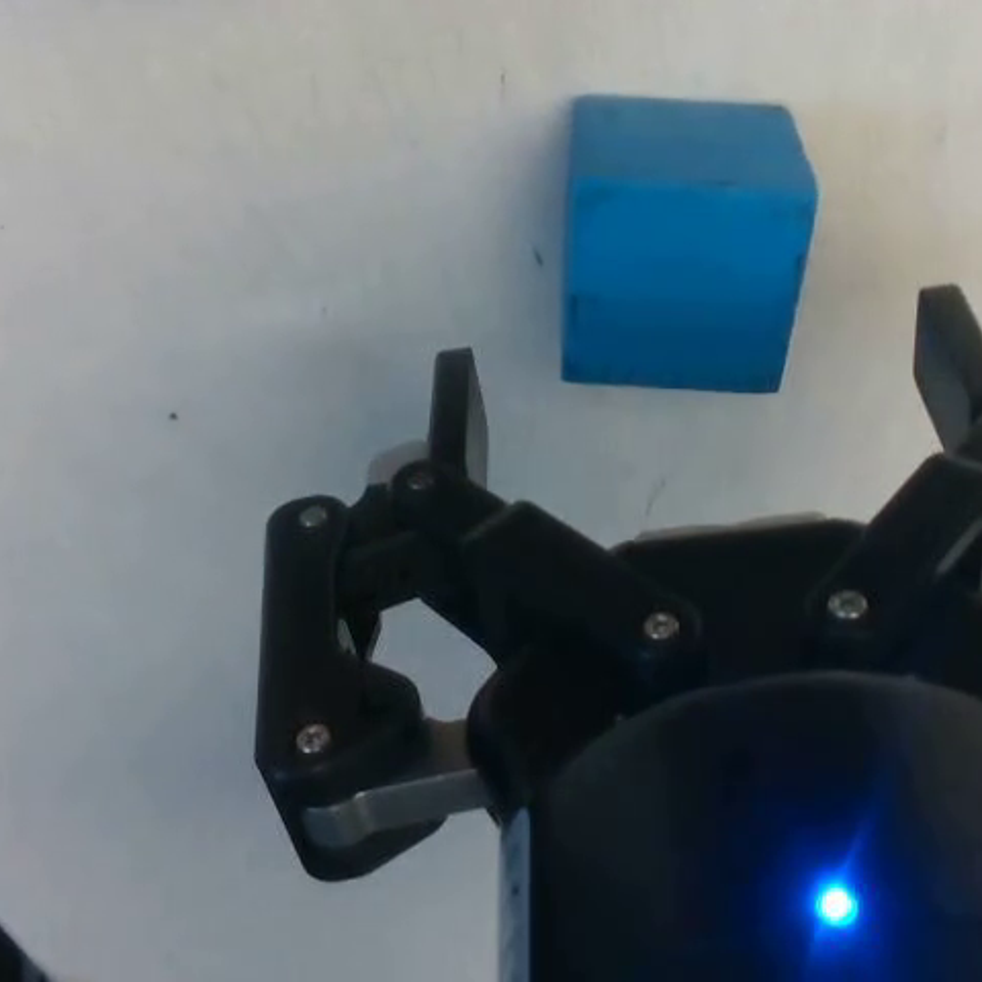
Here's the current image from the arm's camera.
Quick check: width of the blue block at <688, 244> in mm? -> 51 mm
How much distance separates the camera from the blue block at <688, 244> in mm? -> 258 mm
